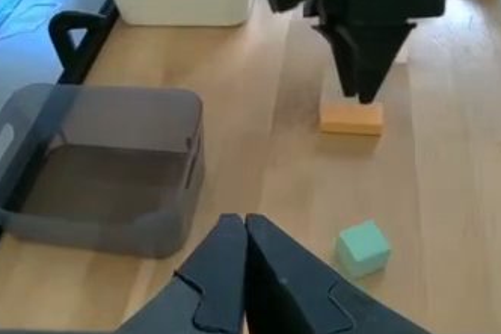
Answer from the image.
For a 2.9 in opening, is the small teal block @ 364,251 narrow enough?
Yep
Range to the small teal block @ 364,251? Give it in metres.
~0.382 m
